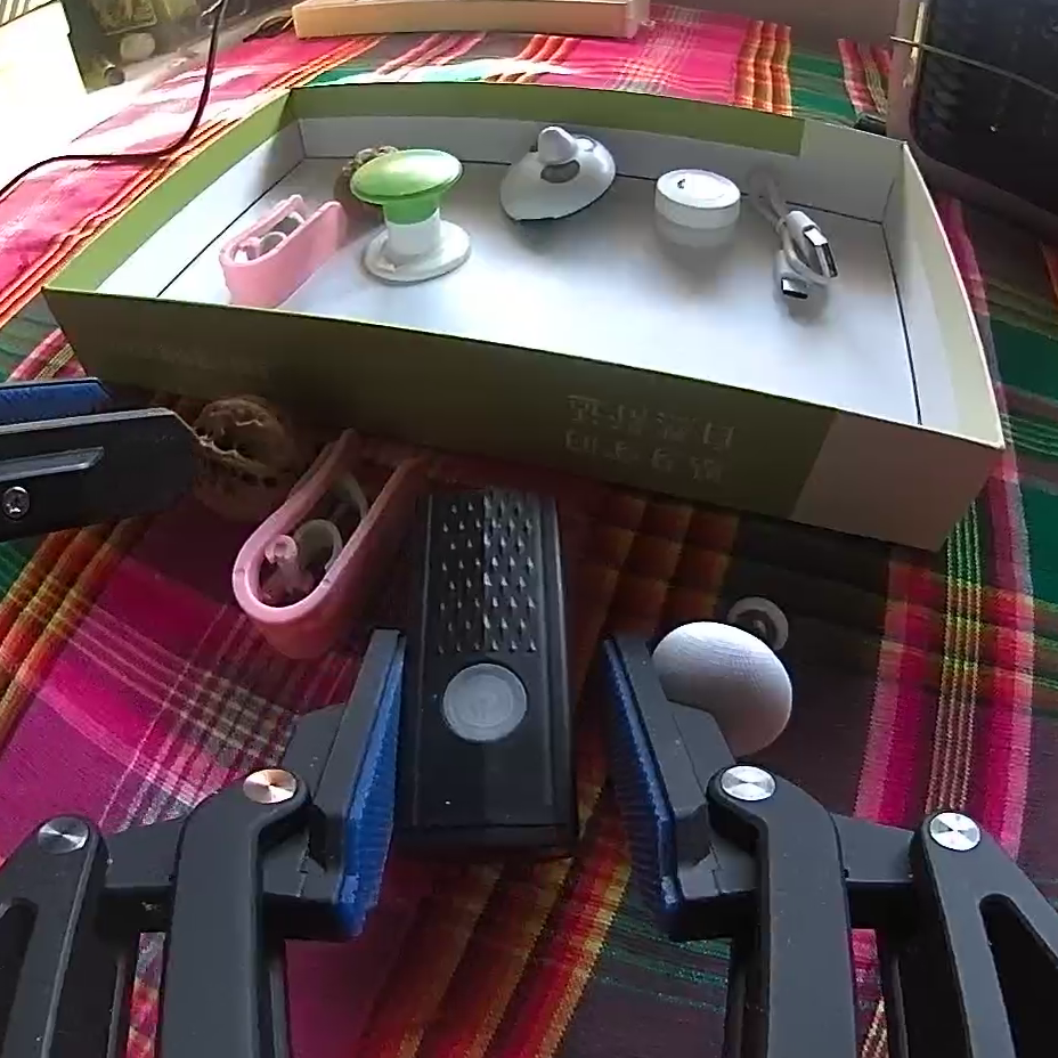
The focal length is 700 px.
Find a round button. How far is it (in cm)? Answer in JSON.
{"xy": [483, 702], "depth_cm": 9.8}
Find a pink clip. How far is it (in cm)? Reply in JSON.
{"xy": [311, 567], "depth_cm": 13.6}
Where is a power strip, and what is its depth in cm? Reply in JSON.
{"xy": [471, 10], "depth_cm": 39.0}
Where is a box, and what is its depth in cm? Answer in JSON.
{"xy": [902, 441], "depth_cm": 11.5}
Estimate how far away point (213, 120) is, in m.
0.329
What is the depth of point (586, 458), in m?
0.148
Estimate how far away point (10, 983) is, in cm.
4.3
